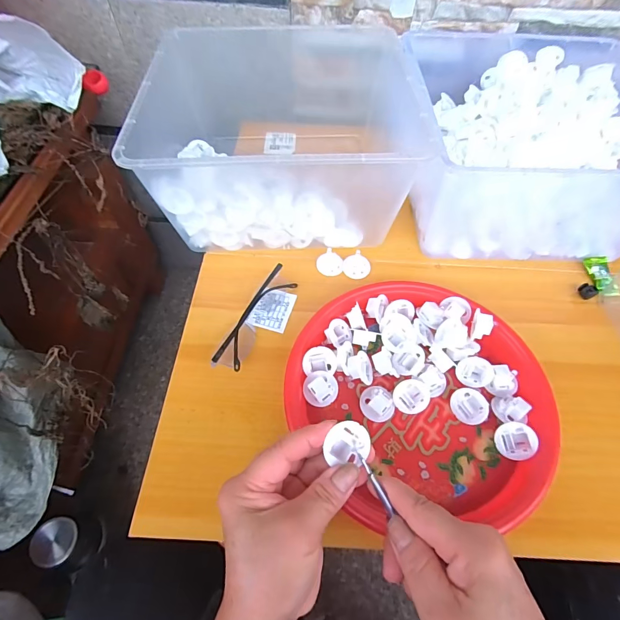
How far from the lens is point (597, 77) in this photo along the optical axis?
1.558ft

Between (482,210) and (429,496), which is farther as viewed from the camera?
(482,210)

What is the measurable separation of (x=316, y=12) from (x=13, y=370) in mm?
609

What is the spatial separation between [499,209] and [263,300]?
0.30 m

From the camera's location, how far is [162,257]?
3.397ft

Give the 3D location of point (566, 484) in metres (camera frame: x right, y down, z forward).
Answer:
(0.225, 0.152, 0.319)

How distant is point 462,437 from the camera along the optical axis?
0.33 m

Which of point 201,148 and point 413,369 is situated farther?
point 201,148

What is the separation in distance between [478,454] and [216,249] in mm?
360

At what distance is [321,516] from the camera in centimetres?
22.0

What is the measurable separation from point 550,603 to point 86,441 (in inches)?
27.80

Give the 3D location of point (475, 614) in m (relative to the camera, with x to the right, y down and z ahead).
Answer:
(0.081, 0.149, 0.179)

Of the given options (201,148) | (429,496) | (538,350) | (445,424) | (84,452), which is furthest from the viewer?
(84,452)

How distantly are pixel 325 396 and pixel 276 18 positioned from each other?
551 mm

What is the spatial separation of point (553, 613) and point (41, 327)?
2.341 ft

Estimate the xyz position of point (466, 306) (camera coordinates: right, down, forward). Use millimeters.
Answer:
(162, -3, 378)

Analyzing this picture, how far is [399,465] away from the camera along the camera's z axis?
0.32 meters

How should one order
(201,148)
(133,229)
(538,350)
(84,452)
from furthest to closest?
(133,229) → (84,452) → (201,148) → (538,350)

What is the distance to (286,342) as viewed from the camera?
1.262 feet

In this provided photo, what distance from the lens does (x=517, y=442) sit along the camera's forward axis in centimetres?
32.2

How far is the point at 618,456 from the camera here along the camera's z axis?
324mm

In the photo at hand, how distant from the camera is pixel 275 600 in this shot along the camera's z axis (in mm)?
199

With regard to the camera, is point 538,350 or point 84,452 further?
point 84,452
